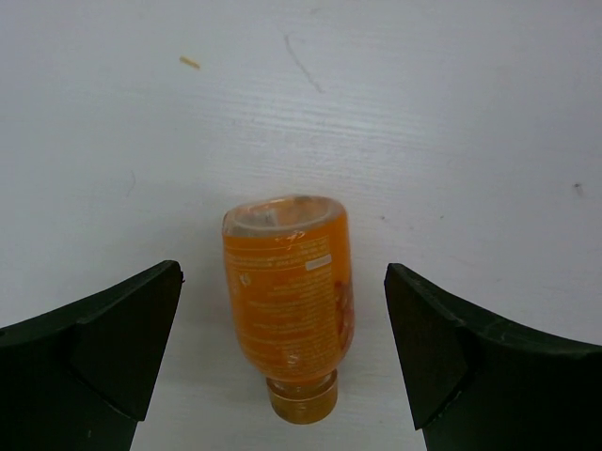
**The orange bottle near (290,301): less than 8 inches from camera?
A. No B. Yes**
B

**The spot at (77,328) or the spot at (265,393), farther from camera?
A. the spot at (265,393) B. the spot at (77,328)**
A

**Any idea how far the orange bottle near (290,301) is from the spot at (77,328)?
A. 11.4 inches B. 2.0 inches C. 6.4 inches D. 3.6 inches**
D

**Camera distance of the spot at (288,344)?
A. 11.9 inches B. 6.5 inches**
B

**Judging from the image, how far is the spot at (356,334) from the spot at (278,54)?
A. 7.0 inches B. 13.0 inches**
A

